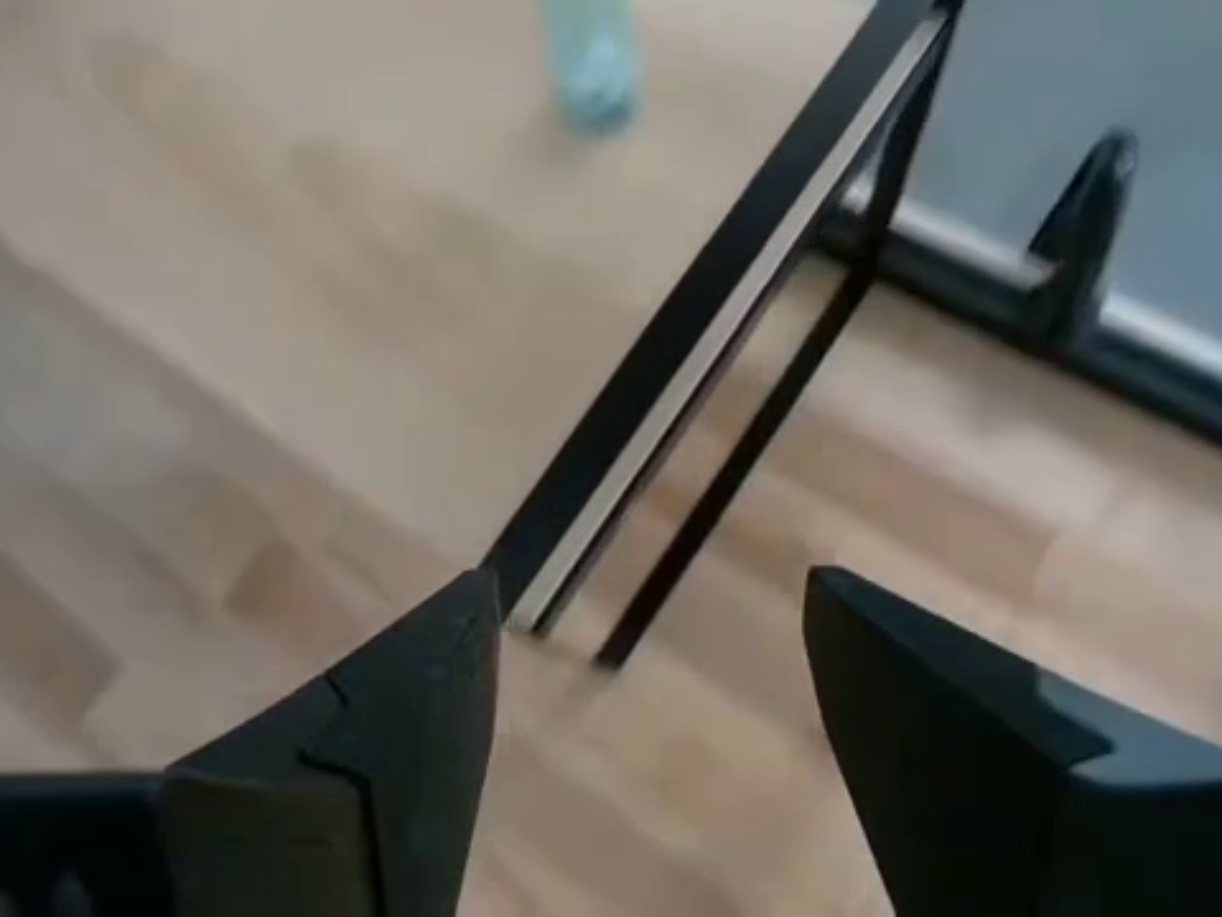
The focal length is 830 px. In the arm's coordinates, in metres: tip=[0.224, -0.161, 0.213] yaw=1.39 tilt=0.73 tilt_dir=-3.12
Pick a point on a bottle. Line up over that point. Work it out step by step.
Bottle: pixel (612, 64)
Spot straight below the gripper: (719, 710)
Error right in the image: about -0.014 m
Error up in the image: about 0.149 m
Image right, in the arm's axes = (cos(yaw), sin(yaw)) = (cos(1.39), sin(1.39)) = (0.180, 0.984)
Image up, in the arm's axes = (-sin(yaw), cos(yaw)) = (-0.984, 0.180)
Move = error right * image right + error up * image up = -0.014 * (0.180, 0.984) + 0.149 * (-0.984, 0.180) = (-0.149, 0.013) m
Goal = tip + move = (0.224, -0.161) + (-0.149, 0.013) = (0.075, -0.148) m
Length of the move = sqrt((-0.149)^2 + 0.013^2) = 0.150 m
Lined up to begin with (within 0.02 m)? 0.150 >= 0.02, so no
